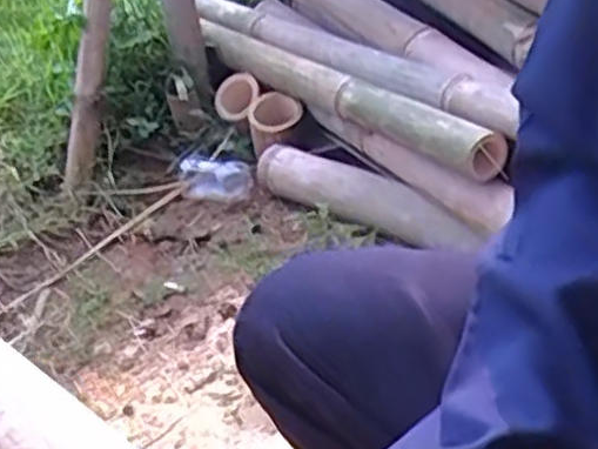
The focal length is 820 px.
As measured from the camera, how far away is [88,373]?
920 mm

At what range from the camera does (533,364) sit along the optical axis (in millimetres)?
319

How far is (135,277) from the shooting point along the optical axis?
1057 mm

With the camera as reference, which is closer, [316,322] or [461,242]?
[316,322]

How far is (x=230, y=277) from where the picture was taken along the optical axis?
102.6 cm

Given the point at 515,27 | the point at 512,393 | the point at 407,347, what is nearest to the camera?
the point at 512,393

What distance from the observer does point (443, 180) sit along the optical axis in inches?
36.75

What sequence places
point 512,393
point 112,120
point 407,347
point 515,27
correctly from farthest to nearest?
point 112,120
point 515,27
point 407,347
point 512,393

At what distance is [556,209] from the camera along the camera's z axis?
359 mm

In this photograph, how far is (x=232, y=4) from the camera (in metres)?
1.37

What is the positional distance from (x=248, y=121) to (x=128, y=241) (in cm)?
24.6

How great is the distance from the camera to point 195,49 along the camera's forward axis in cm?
129.6

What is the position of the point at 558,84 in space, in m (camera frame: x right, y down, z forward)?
(0.108, -0.058, 0.354)

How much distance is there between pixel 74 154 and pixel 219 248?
26.1 centimetres

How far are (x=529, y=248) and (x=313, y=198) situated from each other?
0.73m

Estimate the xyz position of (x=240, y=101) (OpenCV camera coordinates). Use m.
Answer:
(-0.087, -0.180, 1.218)

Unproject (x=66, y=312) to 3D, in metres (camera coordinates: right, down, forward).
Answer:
(-0.291, 0.109, 1.014)

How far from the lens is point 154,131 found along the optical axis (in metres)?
1.27

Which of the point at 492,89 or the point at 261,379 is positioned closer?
the point at 261,379

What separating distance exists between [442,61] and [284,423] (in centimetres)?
62.1

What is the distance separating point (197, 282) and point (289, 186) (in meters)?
0.18

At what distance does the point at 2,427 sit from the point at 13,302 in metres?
0.53

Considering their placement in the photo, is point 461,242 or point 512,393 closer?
point 512,393
